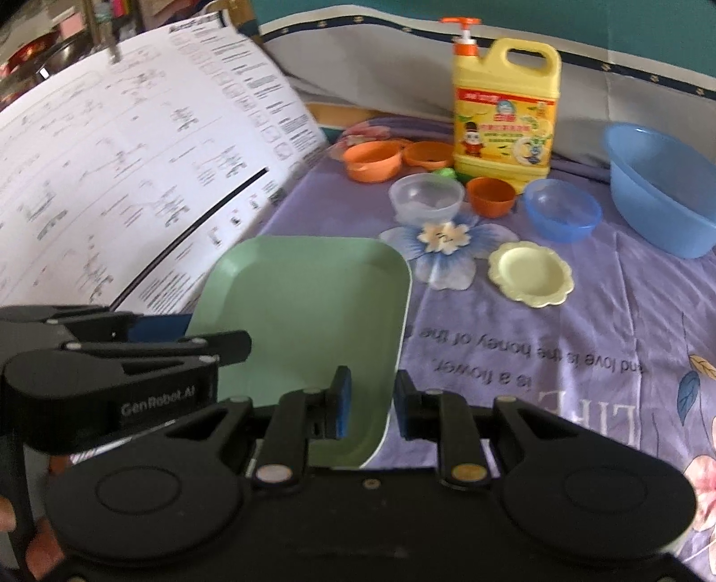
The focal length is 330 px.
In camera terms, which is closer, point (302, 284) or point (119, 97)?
point (302, 284)

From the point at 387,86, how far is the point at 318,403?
0.589 metres

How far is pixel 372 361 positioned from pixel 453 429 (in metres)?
0.088

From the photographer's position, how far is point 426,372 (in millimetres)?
272

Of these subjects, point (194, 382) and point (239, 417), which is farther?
point (194, 382)

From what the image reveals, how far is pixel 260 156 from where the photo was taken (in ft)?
1.718

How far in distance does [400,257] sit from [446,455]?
0.414 ft

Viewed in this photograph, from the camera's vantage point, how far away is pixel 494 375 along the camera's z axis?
259 millimetres

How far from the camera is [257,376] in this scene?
170 mm

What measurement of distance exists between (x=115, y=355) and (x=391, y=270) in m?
0.141

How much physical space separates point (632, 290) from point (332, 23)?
0.666 m

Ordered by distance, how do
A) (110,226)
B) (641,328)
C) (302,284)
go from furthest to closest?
(110,226) → (641,328) → (302,284)

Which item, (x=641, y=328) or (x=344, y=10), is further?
(x=344, y=10)

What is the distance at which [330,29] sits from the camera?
489 millimetres

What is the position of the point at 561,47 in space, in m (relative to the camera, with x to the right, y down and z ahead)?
(0.314, -0.409, 0.362)

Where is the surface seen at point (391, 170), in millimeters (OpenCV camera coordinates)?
(33, -192, 484)

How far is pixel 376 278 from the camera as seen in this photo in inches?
7.10

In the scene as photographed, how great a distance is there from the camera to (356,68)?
51.9 cm

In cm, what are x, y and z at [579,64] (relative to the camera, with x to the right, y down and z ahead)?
(34.7, -38.4, 36.9)

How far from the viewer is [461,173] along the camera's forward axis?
1.530ft

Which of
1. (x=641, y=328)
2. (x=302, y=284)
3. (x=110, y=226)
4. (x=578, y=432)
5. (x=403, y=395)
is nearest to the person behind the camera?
(x=578, y=432)

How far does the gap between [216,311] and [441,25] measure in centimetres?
59.9

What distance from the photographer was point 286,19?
1.655 ft
